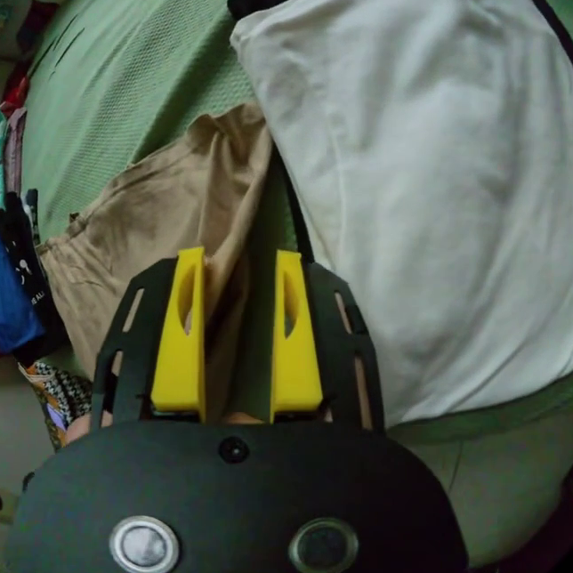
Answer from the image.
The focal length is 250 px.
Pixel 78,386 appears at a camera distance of 74.9 cm.
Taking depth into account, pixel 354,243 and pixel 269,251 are 8.2 cm apart.
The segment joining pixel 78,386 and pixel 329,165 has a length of 116.6 cm.
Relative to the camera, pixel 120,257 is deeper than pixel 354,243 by 16.6 cm.
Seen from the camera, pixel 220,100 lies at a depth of 20.6 cm.
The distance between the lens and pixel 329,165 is 15.1 cm.
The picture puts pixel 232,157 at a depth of 19.8 cm.
